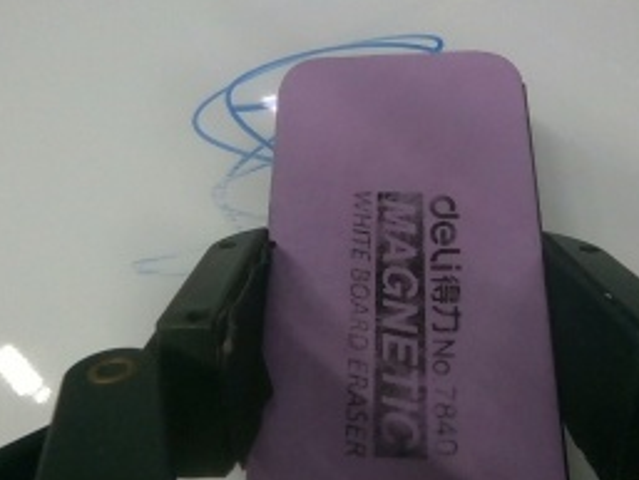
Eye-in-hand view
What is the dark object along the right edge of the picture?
a gripper finger

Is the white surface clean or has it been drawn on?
It has been drawn on, with some loose blue lines still visible.

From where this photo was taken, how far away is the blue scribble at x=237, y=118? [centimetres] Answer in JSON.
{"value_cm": 14.6}

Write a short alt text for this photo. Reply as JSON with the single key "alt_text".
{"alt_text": "A dark gripper holds a purple magnetic whiteboard eraser against a glossy white surface with blue marker lines."}

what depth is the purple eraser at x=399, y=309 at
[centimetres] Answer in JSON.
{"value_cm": 8.4}

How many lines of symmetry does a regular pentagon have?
A regular pentagon has five lines of symmetry.

